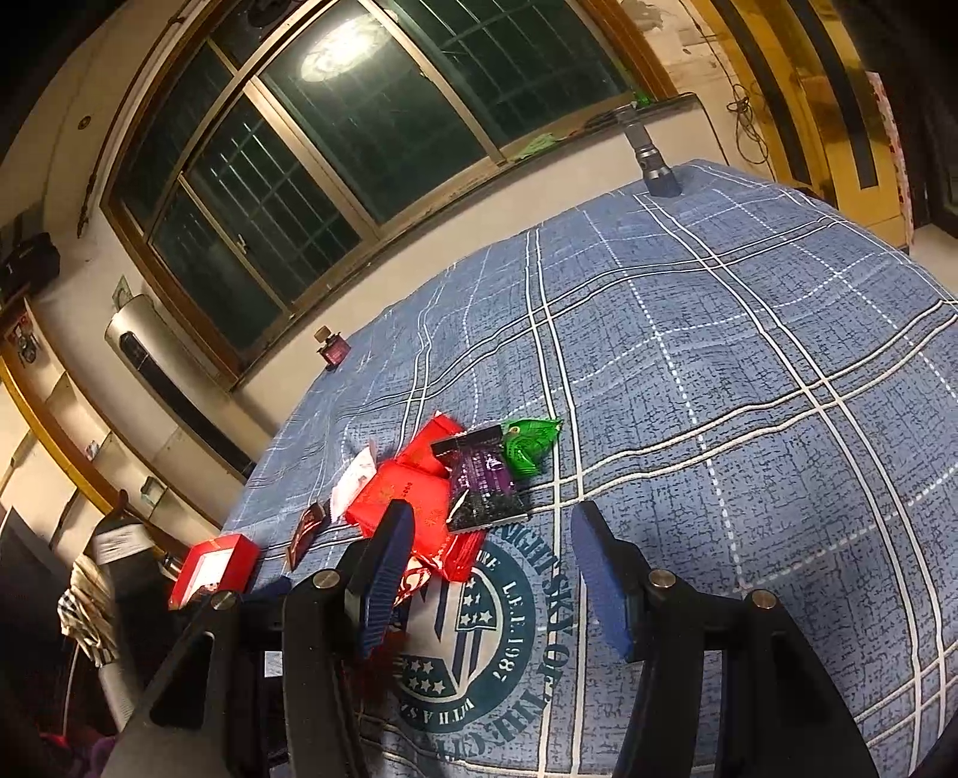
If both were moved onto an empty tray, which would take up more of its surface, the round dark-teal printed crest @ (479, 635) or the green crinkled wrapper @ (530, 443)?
the round dark-teal printed crest

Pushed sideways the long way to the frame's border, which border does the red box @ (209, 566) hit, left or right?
right

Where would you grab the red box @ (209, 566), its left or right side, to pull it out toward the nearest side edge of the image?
left

